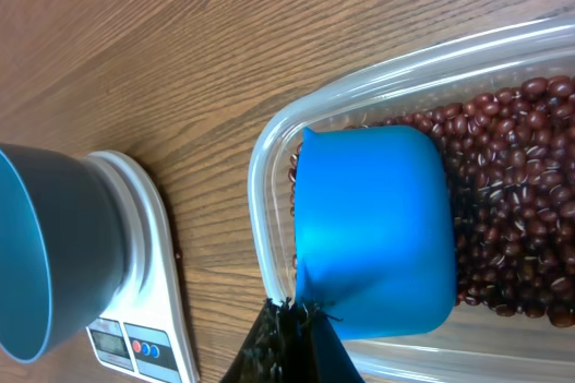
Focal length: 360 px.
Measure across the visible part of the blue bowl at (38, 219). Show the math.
True size ≈ 13.7 cm
Edge pixels: (20, 146), (64, 340)
Apparent size = √((64 - 20)² + (340 - 146)²) = 199 px
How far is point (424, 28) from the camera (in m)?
0.18
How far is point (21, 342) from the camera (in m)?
0.28
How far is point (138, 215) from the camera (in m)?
0.28
